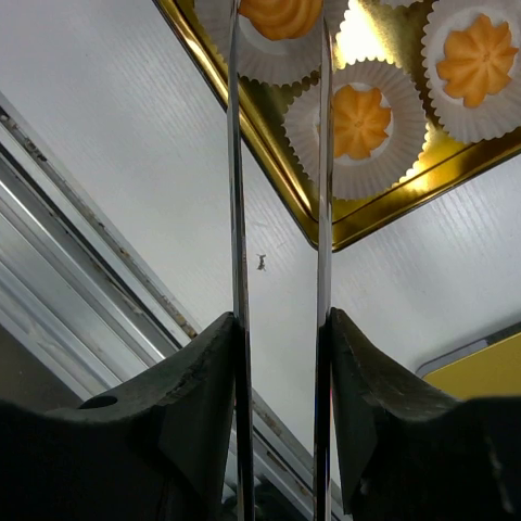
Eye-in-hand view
**Hit the orange cookie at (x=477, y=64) sideways toward the farthest side edge of the frame. Which way is that, left or right? Answer in JSON.**
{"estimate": "left"}

**Which side of the gripper, right or left, faces away from the orange cookie in the camera image? Answer in JSON.**
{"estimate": "left"}

